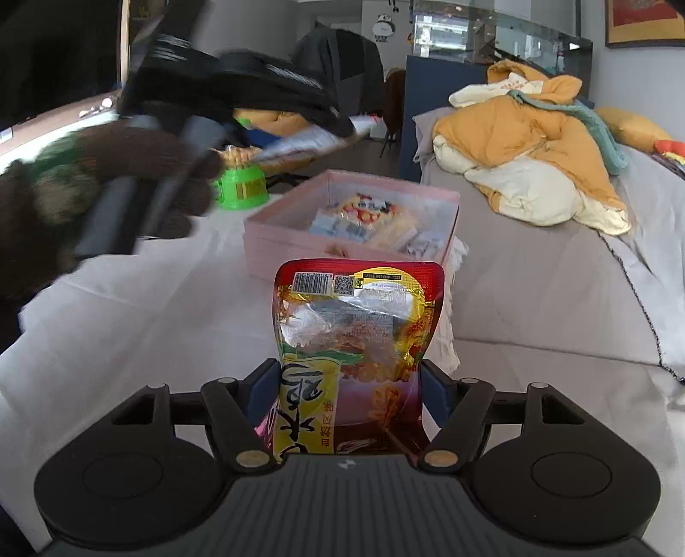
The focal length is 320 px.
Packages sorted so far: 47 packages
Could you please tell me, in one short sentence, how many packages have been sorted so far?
So far, 47 packages have been sorted.
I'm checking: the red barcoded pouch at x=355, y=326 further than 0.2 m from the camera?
No
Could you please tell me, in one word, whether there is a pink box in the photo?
Yes
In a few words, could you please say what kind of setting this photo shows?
An indoor living space
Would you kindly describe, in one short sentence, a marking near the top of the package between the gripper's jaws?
It has a black-and-white barcode printed near its top edge.
